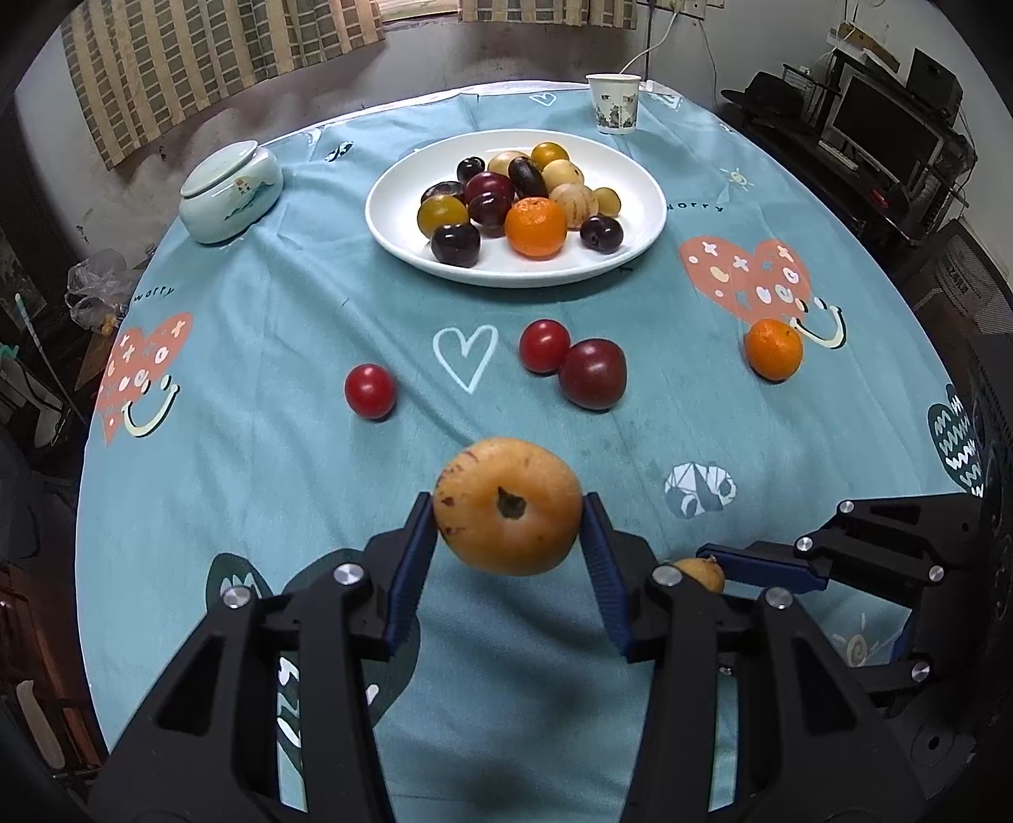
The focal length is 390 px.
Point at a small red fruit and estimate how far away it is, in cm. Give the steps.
Position in the image: (371, 392)
Edges: (370, 363), (370, 419)
Apparent size = 419 − 363 = 56 px
Real size ≈ 3.2 cm
Distance from the camera = focal length × real size ÷ apparent size = 390 × 3.2 ÷ 56 = 22.3 cm
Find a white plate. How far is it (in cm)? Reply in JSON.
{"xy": [392, 204], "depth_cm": 30.5}
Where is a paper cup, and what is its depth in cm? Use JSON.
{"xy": [613, 92], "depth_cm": 35.6}
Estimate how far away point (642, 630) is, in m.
0.065
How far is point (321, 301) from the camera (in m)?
0.263
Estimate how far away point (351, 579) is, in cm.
7.2
